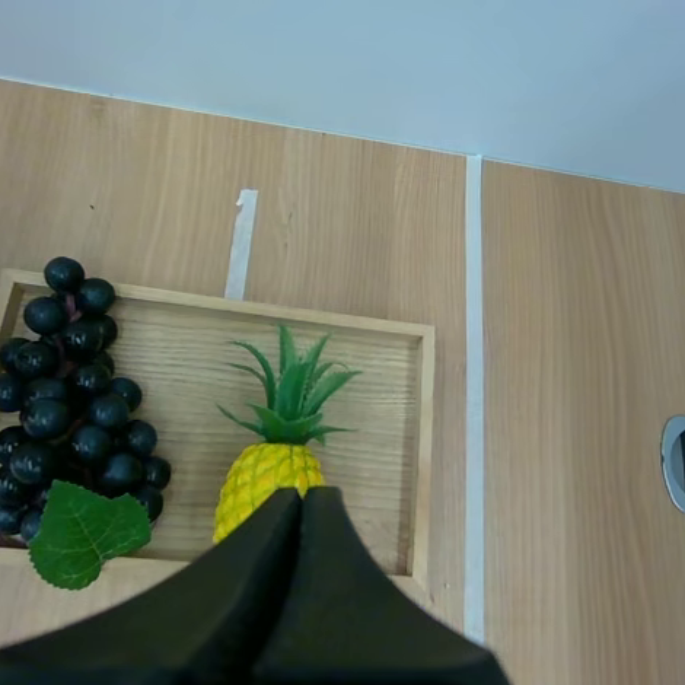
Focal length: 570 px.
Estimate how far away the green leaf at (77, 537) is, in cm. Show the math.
Real span ≈ 4.8 cm
Opposite edges: (40, 530), (133, 549)
Span in pixels = √((133 − 40)² + (549 − 530)²) = 95 px
Depth = focal length × real span / span in pixels = 570 × 4.8 / 95 = 28.8 cm
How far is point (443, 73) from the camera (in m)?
0.363
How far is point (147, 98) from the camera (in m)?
0.401
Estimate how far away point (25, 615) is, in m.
0.300
